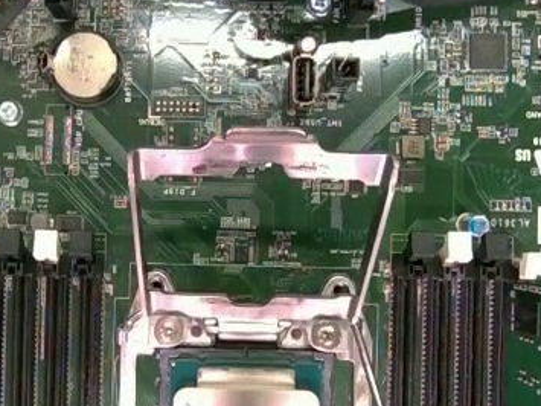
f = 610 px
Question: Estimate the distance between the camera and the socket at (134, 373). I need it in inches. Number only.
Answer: 7.0

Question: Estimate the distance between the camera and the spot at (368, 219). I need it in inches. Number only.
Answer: 7.4

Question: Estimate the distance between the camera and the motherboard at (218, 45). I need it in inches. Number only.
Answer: 7.4

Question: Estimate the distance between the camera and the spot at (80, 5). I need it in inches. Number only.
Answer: 7.2

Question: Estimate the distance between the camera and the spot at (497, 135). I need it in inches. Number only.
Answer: 7.6

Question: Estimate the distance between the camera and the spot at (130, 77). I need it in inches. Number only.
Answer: 7.3

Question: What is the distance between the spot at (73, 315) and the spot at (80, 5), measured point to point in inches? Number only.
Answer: 3.8

